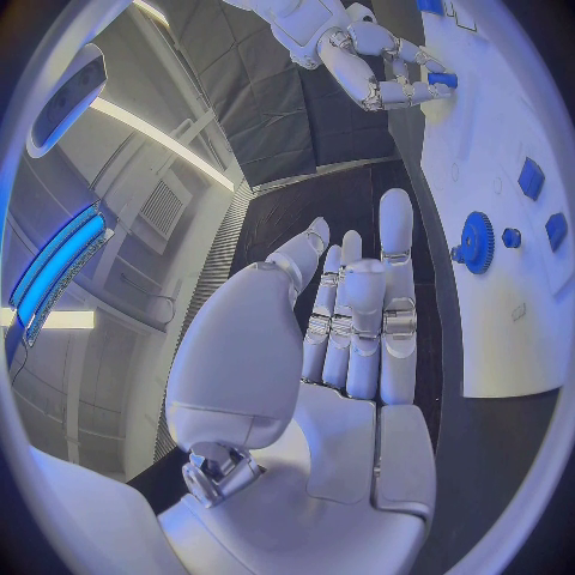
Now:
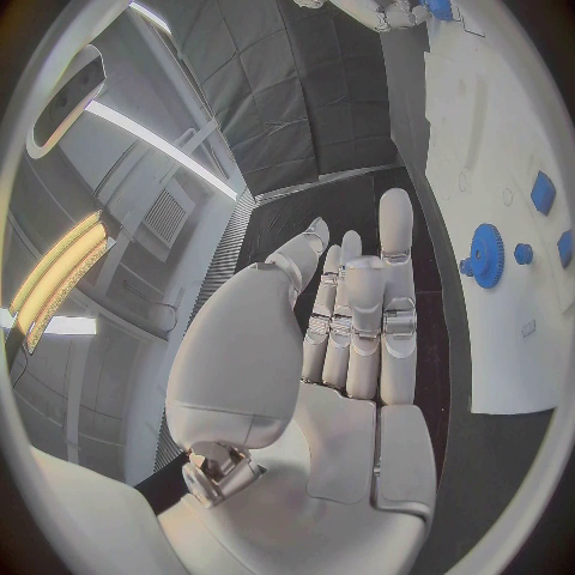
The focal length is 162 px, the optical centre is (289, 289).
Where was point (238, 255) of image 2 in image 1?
[236, 246]
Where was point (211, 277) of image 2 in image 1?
[209, 268]
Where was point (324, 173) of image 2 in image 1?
[321, 164]
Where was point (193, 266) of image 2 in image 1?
[190, 257]
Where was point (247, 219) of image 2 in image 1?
[244, 211]
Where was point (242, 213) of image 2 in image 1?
[239, 205]
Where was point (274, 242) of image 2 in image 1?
[272, 232]
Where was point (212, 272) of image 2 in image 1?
[210, 263]
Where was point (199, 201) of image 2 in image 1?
[196, 193]
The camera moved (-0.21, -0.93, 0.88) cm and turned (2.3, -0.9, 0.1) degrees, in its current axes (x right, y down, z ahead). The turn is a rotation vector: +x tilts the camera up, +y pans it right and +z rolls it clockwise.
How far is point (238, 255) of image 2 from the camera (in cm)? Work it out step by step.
Match in image 1: (236, 246)
Lens distortion: too large to triangulate
Depth ≈ 140.1 cm
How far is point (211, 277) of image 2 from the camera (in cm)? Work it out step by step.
Match in image 1: (209, 268)
Lens distortion: too large to triangulate
Depth ≈ 150.2 cm
